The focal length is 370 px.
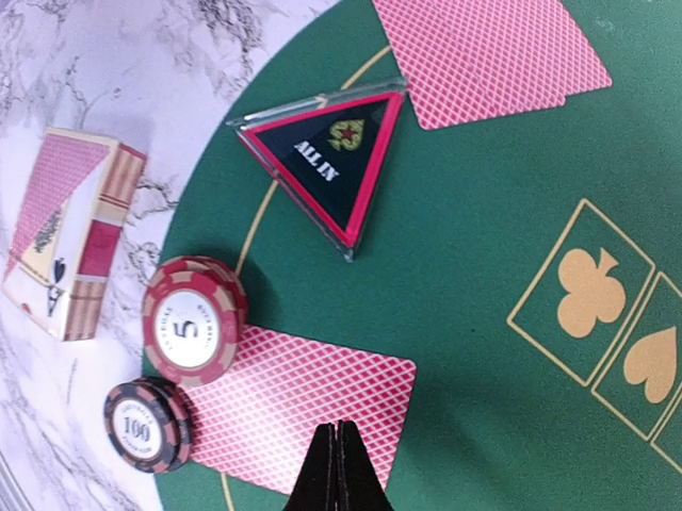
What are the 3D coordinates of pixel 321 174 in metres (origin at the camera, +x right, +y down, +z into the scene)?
(-0.004, -0.027, 0.126)

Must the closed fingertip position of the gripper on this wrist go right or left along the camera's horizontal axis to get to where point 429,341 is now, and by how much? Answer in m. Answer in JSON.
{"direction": "right", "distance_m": 0.032}

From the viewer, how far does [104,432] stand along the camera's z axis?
0.457 ft

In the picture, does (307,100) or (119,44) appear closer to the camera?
(307,100)

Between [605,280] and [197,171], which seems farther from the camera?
[197,171]

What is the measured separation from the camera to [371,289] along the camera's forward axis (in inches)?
4.87

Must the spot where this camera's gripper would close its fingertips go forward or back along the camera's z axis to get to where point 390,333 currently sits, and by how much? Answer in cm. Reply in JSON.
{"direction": "forward", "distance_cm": 2.7}

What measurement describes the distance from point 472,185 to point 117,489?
21.1 centimetres

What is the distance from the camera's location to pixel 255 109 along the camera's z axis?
14.0cm

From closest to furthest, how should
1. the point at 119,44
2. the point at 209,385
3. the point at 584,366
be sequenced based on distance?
the point at 584,366 < the point at 209,385 < the point at 119,44

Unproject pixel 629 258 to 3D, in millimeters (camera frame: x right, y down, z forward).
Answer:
(112, 2, 107)

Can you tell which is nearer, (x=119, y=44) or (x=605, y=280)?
(x=605, y=280)

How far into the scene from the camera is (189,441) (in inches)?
4.85

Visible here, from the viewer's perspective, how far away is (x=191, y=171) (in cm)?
14.4

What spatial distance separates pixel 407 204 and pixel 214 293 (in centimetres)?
7.1

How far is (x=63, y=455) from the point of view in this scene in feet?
0.47

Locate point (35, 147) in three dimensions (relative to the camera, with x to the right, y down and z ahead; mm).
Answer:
(-184, -65, 170)

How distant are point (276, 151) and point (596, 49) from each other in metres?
0.15

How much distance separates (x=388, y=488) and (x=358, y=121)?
0.13m

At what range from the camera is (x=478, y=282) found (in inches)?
4.62

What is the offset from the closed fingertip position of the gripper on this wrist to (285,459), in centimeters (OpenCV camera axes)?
(-1.9, 2.5, 2.8)

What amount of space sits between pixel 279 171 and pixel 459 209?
0.212 ft

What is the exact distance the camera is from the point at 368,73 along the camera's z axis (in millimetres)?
133

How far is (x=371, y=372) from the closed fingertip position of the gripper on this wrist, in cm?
3.2

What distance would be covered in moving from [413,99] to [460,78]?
0.071 feet

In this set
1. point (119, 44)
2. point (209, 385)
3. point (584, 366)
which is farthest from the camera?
point (119, 44)

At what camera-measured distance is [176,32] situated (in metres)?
0.16
